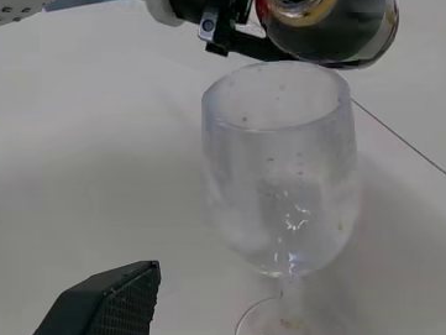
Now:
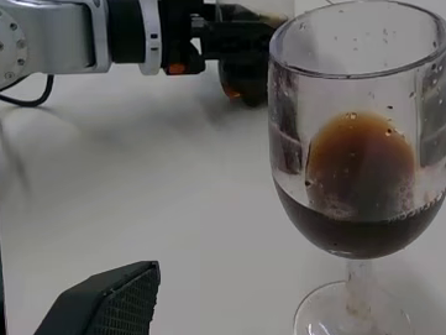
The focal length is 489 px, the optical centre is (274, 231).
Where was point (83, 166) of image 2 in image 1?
[32, 193]
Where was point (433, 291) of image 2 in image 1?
[360, 302]
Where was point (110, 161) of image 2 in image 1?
[59, 188]
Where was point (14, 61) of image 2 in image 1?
moved
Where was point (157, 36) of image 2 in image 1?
moved
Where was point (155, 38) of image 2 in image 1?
moved
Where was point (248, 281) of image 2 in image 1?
[193, 299]
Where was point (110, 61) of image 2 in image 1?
moved
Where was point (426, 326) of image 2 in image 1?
out of view
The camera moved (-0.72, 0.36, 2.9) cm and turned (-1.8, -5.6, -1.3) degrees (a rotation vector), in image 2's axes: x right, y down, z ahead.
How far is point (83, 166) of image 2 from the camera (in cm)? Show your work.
Match in image 1: (32, 193)
Lens distortion: small
Without the rotation = (32, 193) rotated by (1.8, 5.6, 1.3) degrees = (89, 175)
Disparity in y = 175 - 166 = 9 px, too small to triangulate
Depth ≈ 38.8 cm
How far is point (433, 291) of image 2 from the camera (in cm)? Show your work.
Match in image 1: (360, 302)
Lens distortion: small
Without the rotation = (360, 302) rotated by (1.8, 5.6, 1.3) degrees = (408, 290)
Disparity in x = 408 - 433 = -25 px
Pixels from centre = 408 - 274 = 134 px
Depth = (focal length · move right - pixels from centre · move ahead) / disparity = (489 · (-0.72) - 134 · 2.9) / (-25) = (-352.08 - 388.6) / (-25) = -740.68 / (-25) = 29.6 cm
